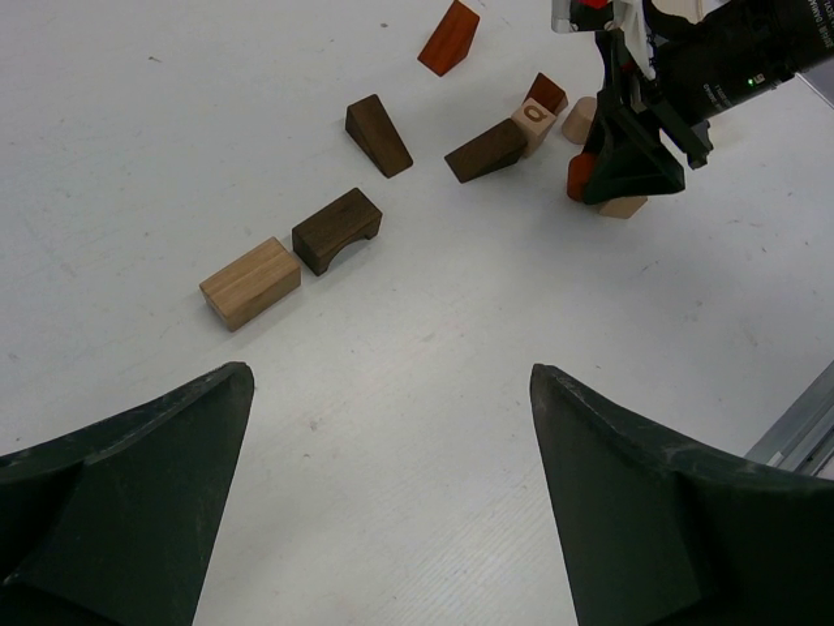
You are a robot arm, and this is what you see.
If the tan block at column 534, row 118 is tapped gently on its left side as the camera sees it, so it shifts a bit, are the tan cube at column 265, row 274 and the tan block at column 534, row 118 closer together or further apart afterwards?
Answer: further apart
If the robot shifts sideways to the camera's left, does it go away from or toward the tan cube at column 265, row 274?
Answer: toward
